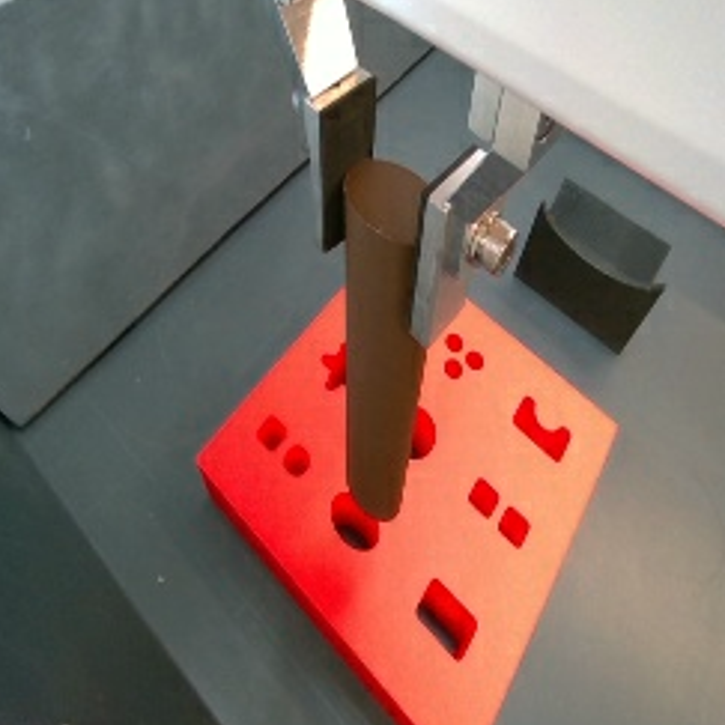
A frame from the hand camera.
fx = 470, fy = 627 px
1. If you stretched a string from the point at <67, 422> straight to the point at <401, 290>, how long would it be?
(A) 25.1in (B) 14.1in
(B)
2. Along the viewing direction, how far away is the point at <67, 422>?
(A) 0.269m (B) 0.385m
(B)
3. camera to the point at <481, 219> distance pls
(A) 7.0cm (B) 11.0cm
(B)
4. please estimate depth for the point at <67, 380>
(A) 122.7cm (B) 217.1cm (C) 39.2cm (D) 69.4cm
(C)
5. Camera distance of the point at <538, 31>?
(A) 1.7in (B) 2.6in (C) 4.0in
(B)
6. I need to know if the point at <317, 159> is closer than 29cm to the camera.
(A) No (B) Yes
(B)
